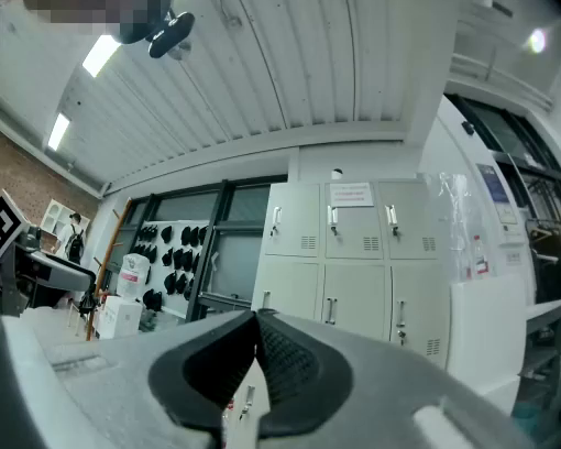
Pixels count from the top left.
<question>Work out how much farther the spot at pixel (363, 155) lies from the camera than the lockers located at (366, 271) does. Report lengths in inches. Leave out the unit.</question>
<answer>33.3</answer>
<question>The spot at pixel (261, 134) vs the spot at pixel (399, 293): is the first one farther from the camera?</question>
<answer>yes</answer>
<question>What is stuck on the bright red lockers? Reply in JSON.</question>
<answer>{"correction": "The lockers are off-white, not bright red.", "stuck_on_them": "a white paper sign with red text"}</answer>
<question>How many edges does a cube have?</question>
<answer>A cube has 12 edges.</answer>
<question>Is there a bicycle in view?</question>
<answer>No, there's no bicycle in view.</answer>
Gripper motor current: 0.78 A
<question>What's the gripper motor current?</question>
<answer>The gripper motor current is 0.78 A.</answer>
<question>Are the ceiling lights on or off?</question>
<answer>They are on.</answer>
